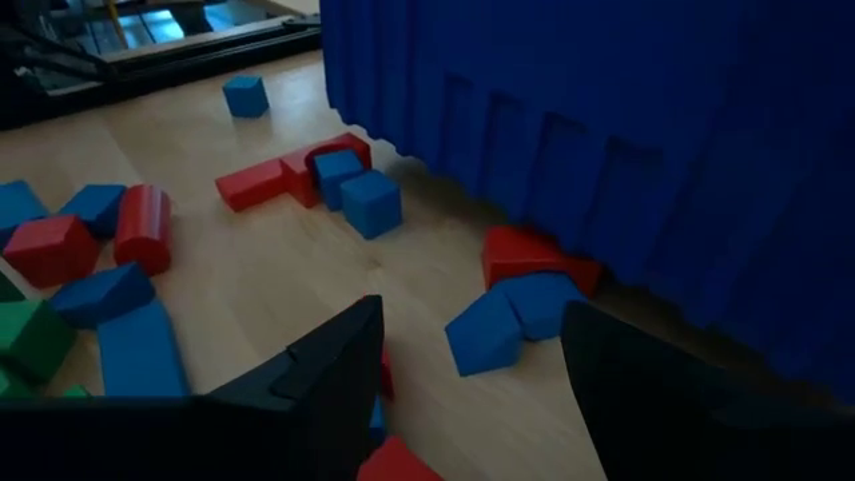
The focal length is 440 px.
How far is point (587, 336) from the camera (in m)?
0.090
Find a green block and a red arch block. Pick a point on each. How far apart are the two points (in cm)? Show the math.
Green block: pixel (36, 338), depth: about 20.4 cm
Red arch block: pixel (140, 247), depth: about 25.3 cm
Offset in the image plane: about 4.6 cm
Depth offset = 25.3 - 20.4 = 4.9 cm
Straight-line distance = sqrt(offset in the image plane^2 + depth offset^2) = sqrt(4.6^2 + 4.9^2) = 6.7 cm
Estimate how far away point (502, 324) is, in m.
0.209
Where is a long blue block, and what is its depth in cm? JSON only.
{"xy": [102, 295], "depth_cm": 22.2}
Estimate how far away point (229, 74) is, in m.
0.523
